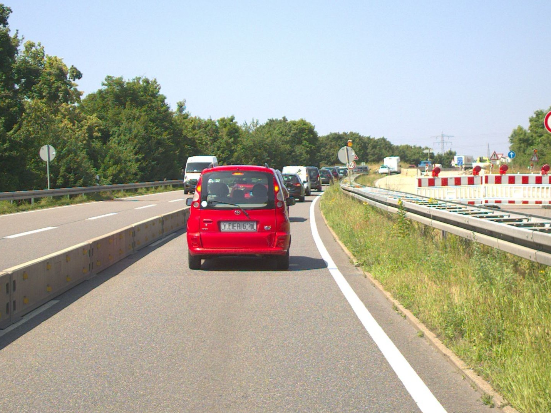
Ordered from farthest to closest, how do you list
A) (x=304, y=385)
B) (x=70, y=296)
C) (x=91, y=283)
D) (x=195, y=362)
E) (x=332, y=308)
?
(x=91, y=283)
(x=70, y=296)
(x=332, y=308)
(x=195, y=362)
(x=304, y=385)

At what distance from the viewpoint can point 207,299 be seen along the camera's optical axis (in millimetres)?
16020

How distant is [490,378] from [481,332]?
67.7 inches

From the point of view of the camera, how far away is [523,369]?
29.0 ft

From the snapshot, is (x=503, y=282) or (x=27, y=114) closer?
(x=503, y=282)

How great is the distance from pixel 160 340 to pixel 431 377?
9.96ft

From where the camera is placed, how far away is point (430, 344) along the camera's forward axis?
11882 millimetres

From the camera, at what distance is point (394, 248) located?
21859 mm

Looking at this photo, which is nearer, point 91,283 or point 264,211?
point 91,283

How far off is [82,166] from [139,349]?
222 feet

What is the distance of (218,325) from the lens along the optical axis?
13273mm

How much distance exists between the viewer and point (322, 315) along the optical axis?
46.9ft

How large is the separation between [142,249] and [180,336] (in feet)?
40.1

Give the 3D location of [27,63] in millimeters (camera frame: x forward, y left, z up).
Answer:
(65888, 12418, 7130)

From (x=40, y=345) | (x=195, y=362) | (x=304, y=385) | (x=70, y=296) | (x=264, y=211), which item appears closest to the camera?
(x=304, y=385)

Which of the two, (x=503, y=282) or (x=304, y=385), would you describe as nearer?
(x=304, y=385)

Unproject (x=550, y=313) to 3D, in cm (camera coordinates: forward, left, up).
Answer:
(1048, -217, -84)

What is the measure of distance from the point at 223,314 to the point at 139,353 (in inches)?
129

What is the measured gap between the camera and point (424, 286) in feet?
50.9

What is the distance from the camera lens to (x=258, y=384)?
382 inches

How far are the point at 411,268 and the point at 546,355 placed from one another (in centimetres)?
875

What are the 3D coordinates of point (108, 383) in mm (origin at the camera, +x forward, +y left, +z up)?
(9696, 1228, -1293)

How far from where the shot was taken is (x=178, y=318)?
14.1 metres
